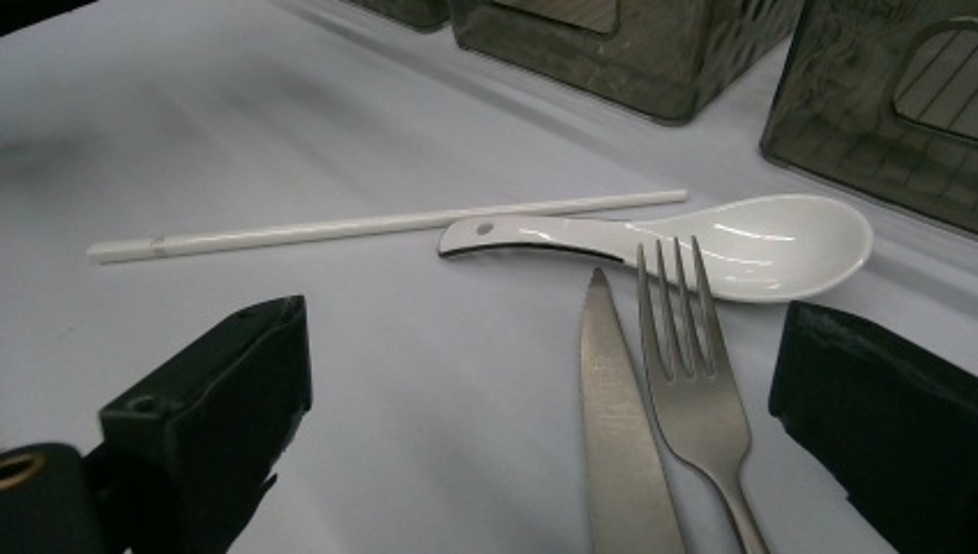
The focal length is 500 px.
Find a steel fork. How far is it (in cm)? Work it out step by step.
Pixel: (697, 405)
Edge pixels: (657, 411), (737, 389)
Apparent size = √((737 - 657)² + (411 - 389)²) = 83 px
True size ≈ 2.3 cm
Distance from the camera = focal length × true size / apparent size = 500 × 2.3 / 83 = 13.9 cm
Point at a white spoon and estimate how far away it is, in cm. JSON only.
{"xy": [785, 243], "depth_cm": 15.5}
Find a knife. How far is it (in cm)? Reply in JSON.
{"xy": [630, 499], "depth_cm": 12.5}
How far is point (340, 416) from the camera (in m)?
0.154
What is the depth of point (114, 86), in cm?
32.8
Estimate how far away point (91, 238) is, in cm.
23.1
